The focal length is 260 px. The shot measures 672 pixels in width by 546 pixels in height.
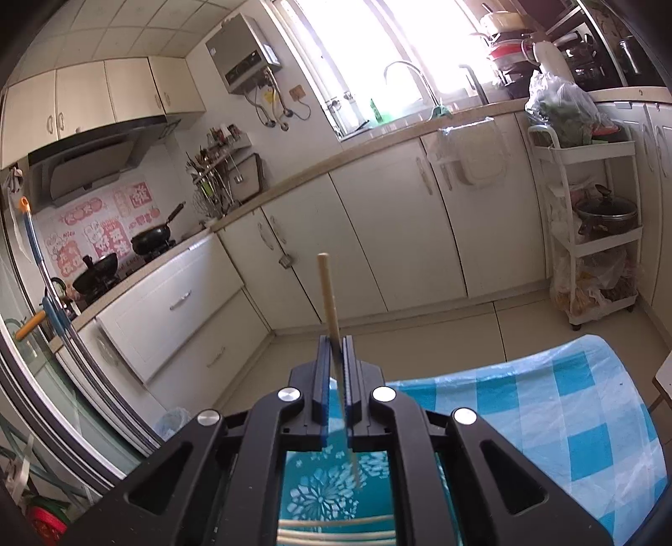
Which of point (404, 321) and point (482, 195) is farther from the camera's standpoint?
point (404, 321)

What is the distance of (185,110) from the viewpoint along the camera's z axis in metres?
1.26

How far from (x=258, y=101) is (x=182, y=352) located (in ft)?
4.98

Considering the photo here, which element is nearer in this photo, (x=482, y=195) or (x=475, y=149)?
(x=475, y=149)

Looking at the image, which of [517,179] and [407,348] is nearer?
[517,179]

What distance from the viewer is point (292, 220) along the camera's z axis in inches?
42.91

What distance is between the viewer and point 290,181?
100.3 centimetres

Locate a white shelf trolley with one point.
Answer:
[596,219]

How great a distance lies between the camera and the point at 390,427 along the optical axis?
2.67 inches

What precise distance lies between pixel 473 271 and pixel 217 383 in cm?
127.3

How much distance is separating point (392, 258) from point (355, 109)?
0.94 m

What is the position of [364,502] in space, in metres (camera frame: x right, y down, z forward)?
(0.029, 0.223, 0.188)

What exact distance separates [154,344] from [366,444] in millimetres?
1109

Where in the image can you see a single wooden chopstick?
(330,303)

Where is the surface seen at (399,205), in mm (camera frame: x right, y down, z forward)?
(234, -280, 902)

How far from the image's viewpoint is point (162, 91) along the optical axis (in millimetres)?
1076

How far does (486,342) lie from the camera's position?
83.2 cm

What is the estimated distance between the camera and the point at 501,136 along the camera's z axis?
0.56 m

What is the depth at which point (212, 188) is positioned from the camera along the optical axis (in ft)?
5.21
